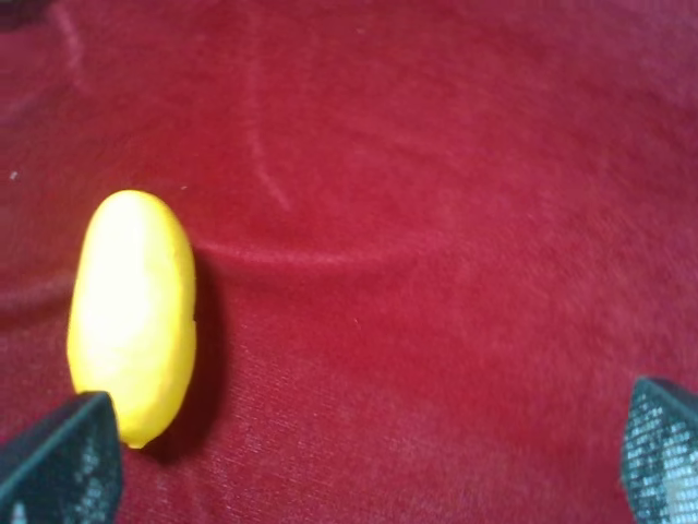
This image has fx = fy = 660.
Estimate the straight-line distance from the gripper tips to the yellow fruit at pixel (x=134, y=311). Tell me briefly.
Estimated at 20.7 centimetres.
